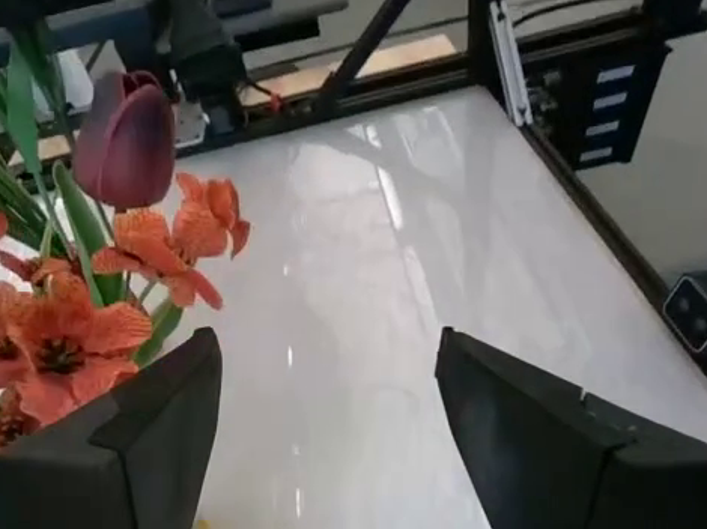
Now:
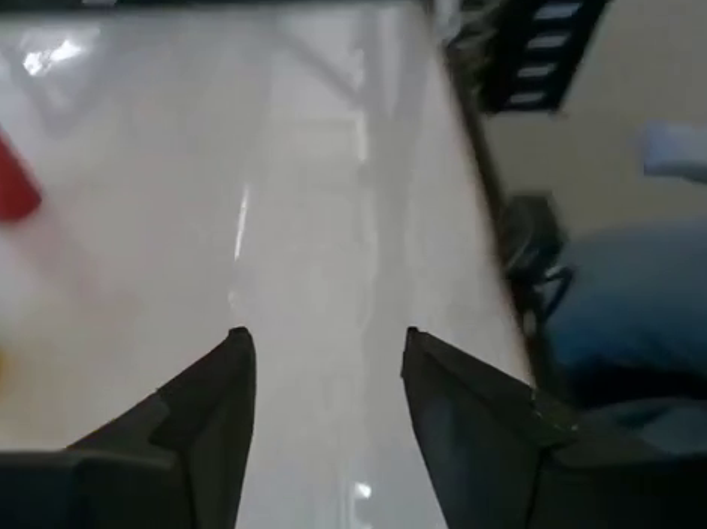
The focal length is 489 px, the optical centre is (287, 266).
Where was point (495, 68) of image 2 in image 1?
[559, 132]
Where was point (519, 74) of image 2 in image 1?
[587, 133]
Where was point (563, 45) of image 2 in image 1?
[625, 101]
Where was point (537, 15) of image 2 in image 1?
[599, 79]
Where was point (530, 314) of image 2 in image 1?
out of view
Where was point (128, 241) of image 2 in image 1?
[289, 377]
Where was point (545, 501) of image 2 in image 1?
on the gripper
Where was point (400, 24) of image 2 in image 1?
[474, 116]
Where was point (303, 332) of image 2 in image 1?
hidden
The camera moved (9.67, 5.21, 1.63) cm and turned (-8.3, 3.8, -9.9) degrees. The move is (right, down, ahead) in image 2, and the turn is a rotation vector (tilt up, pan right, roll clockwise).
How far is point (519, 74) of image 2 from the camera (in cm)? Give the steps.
Match in image 1: (587, 133)
Lens distortion: small
Corrected for the turn = (587, 133) rotated by (8.3, -3.8, 9.9) degrees = (580, 113)
Disparity in x = 580 - 519 = 61 px
Pixels from centre = 580 - 287 = 293 px
Depth = (focal length × move right - pixels from centre × move ahead) / disparity = (489 × 9.67 - 293 × 1.63) / 61 = (4728.63 - 477.59) / 61 = 4251.04 / 61 = 69.7 cm
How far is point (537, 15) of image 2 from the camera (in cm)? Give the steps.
Match in image 1: (599, 79)
Lens distortion: small
Corrected for the turn = (599, 79) rotated by (8.3, -3.8, 9.9) degrees = (605, 59)
Disparity in x = 605 - 537 = 68 px
Pixels from centre = 605 - 287 = 318 px
Depth = (focal length × move right - pixels from centre × move ahead) / disparity = (489 × 9.67 - 318 × 1.63) / 68 = (4728.63 - 518.34) / 68 = 4210.29 / 68 = 61.9 cm
